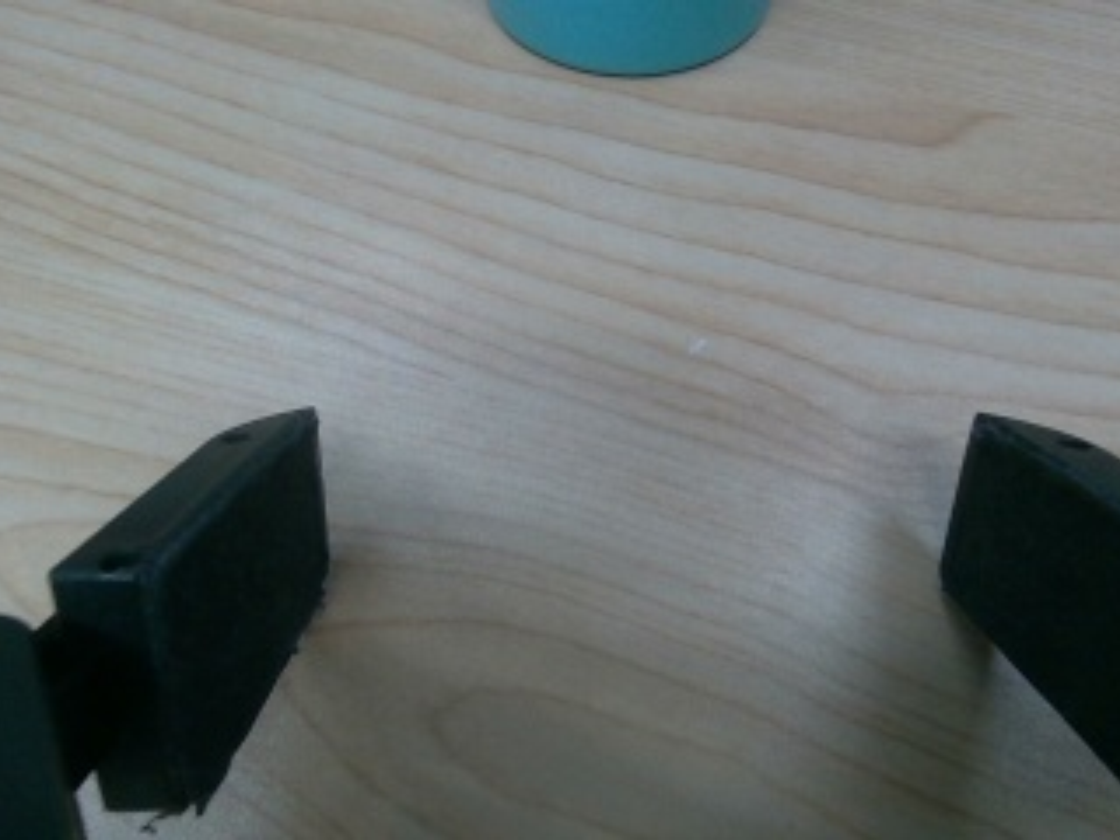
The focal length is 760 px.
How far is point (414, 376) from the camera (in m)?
0.113
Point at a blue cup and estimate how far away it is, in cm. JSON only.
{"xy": [603, 36], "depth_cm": 13.6}
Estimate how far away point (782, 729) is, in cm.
9.0
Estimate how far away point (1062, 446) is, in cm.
7.7
